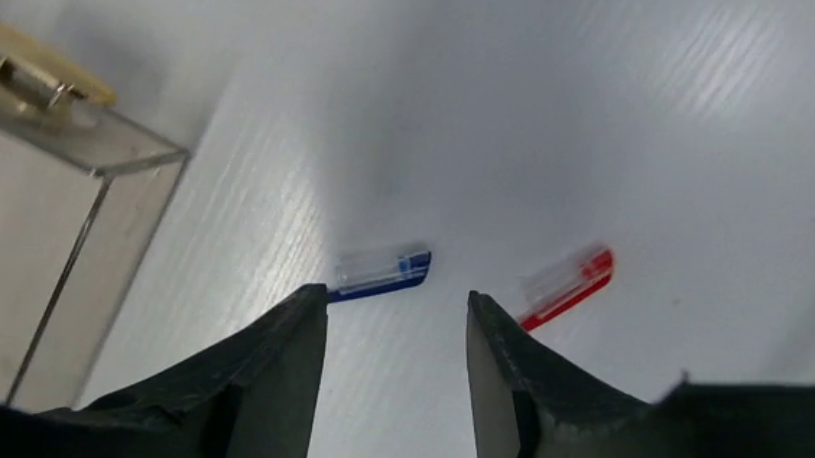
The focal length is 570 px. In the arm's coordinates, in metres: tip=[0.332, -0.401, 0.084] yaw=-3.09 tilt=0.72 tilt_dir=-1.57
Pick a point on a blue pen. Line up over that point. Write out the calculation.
Blue pen: at (373, 273)
Going straight down, the gripper lands at: (393, 254)
Gap right in the image ~ -0.007 m
Gap up in the image ~ -0.008 m
Image right, in the arm's axes = (cos(yaw), sin(yaw)) = (cos(-3.09), sin(-3.09)) = (-0.999, -0.052)
Image up, in the arm's axes = (-sin(yaw), cos(yaw)) = (0.052, -0.999)
Move = gap right * image right + gap up * image up = -0.007 * (-0.999, -0.052) + (-0.008) * (0.052, -0.999) = (0.007, 0.008) m
Goal = tip + move = (0.332, -0.401) + (0.007, 0.008) = (0.339, -0.393) m
Distance to move = sqrt(0.007**2 + 0.008**2) = 0.011 m
Lined up already (within 0.02 m)? 0.011 < 0.02, so yes
